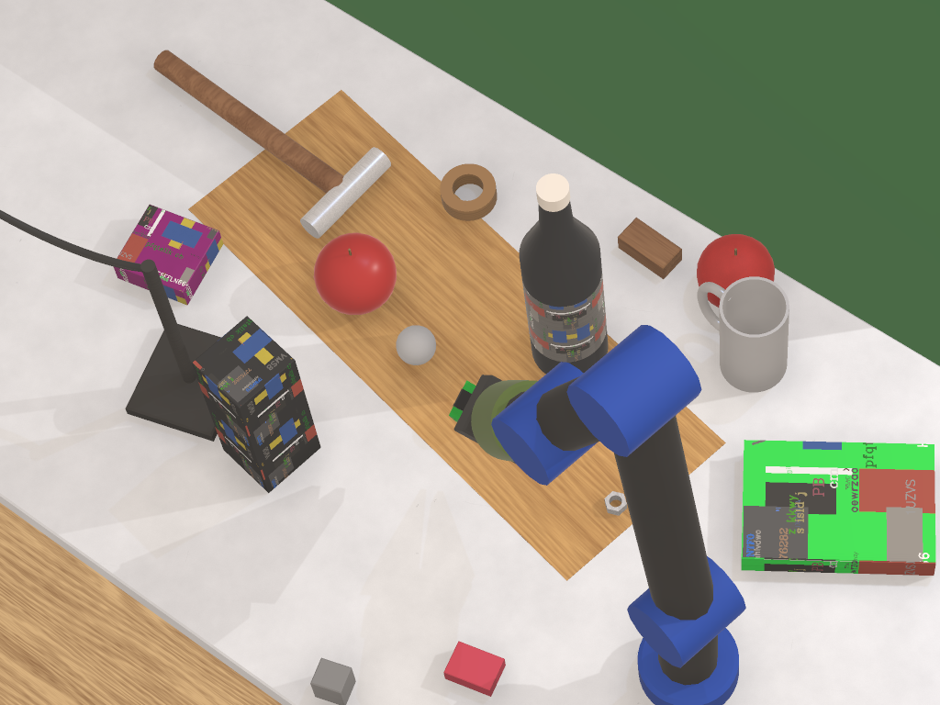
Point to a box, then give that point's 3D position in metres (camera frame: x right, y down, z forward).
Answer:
(171,251), at (-0.303, -0.102, 2.762)

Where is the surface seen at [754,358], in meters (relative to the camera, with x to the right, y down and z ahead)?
(0.271, 0.006, 2.602)

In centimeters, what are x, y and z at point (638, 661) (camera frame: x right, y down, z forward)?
(15.5, 28.4, 250.7)

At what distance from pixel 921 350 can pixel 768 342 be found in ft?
2.575

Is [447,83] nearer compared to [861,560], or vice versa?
[861,560]

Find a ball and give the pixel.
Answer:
[416, 345]

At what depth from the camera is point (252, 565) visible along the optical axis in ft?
8.600

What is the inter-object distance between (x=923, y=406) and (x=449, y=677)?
1.746 feet

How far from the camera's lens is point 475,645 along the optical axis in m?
2.562

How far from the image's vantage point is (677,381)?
2.094 m

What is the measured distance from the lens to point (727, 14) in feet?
9.839

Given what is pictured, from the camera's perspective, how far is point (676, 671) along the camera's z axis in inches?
97.14

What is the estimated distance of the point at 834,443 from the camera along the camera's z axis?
259.9cm

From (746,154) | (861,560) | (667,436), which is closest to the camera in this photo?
(667,436)

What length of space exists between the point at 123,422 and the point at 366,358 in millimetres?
250

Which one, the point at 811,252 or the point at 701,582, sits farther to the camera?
the point at 811,252

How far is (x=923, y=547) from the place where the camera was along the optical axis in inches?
100.02

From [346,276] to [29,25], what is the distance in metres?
0.524

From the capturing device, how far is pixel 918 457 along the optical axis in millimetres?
2584
